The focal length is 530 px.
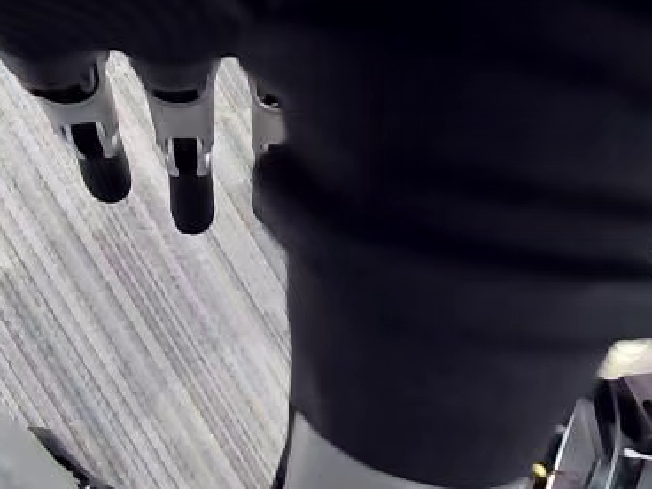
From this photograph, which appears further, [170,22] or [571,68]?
[170,22]

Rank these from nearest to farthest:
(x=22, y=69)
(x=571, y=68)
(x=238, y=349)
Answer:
(x=571, y=68)
(x=22, y=69)
(x=238, y=349)

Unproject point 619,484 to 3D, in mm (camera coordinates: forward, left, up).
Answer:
(733, -382, -318)

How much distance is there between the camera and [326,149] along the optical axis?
0.05 metres

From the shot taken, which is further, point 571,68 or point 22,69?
point 22,69

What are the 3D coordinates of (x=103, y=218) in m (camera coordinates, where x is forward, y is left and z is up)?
(0.541, 0.235, 0.028)

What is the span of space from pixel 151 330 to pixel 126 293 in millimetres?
47

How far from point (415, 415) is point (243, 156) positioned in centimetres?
62.6

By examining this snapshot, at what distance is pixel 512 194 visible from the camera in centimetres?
4.6

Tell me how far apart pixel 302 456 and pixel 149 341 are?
1.638ft

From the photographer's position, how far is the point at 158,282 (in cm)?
54.8

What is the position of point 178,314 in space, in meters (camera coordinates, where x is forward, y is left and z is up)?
(0.546, 0.157, -0.075)

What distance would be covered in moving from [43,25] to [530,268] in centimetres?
7.2

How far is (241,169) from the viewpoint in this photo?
0.65 m

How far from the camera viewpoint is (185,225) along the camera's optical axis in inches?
7.46

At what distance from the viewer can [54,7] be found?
7.0cm

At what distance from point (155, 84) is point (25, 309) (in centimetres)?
45.8

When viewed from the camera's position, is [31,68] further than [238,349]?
No

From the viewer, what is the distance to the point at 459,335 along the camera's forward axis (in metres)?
0.05

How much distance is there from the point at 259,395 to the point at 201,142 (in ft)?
1.48

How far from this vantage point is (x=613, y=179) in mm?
47

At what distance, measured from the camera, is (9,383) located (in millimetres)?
447

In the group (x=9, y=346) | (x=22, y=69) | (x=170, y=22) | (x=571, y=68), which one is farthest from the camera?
(x=9, y=346)
